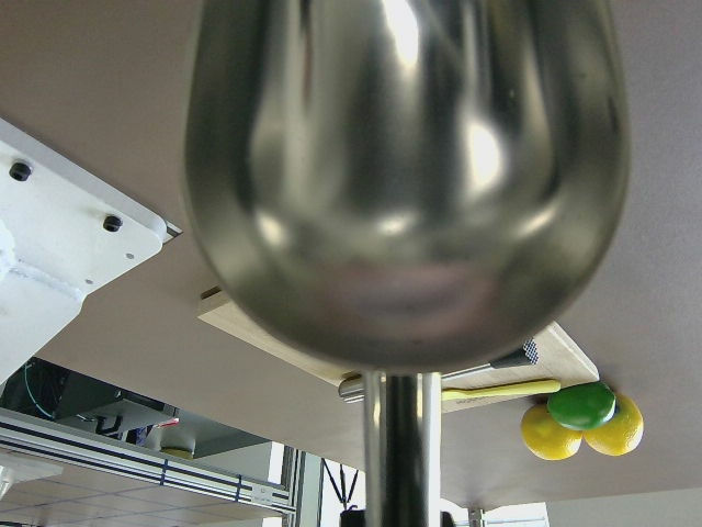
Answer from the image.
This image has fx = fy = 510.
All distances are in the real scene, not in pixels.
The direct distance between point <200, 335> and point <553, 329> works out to 330 mm.
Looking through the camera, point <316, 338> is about 100 mm away.
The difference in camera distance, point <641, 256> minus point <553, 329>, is -67 mm.
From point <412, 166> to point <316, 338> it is 39 mm.
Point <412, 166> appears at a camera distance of 102 mm.
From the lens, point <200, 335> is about 500 mm away.
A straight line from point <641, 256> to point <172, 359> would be 457 mm long.
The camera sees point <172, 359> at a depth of 549 mm.
